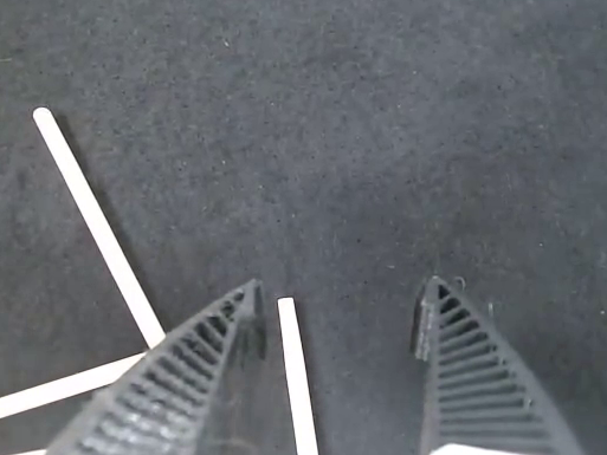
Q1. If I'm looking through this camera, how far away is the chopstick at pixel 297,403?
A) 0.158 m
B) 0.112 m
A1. A)

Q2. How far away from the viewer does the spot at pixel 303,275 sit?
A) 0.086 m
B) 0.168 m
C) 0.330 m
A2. B)

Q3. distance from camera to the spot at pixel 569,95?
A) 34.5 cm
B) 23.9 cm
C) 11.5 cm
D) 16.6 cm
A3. D)

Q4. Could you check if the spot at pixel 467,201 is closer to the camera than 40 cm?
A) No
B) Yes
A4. B)

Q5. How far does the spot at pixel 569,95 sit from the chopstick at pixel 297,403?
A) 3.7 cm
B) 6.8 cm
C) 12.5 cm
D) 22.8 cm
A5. C)

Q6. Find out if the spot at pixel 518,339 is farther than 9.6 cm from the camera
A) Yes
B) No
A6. A)

